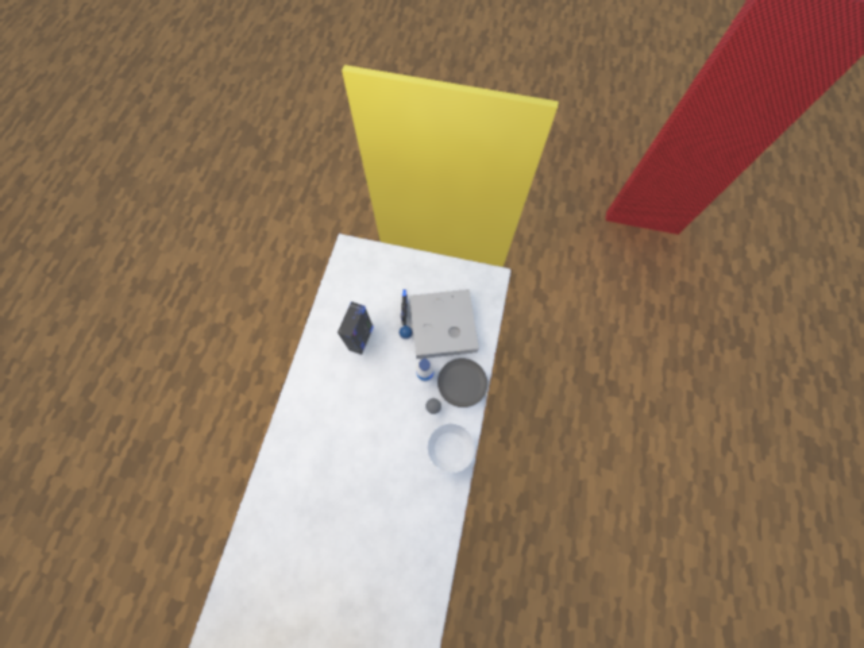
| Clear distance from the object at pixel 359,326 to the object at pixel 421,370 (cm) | 16 |
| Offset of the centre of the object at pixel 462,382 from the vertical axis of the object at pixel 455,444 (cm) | 17 |
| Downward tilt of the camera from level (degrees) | 70 |
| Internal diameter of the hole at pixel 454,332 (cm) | 3 |
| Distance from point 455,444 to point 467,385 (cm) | 16 |
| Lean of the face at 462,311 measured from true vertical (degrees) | 90 |
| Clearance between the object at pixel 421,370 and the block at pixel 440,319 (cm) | 2 |
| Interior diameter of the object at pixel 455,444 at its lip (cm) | 11 |
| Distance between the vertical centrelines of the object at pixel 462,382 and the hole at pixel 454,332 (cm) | 13 |
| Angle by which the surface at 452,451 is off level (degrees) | 0 |
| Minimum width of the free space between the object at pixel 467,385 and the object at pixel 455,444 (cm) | 5 |
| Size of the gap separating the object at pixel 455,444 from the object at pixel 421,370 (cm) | 12 |
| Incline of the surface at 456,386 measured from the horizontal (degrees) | 0 |
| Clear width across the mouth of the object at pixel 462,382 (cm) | 13 |
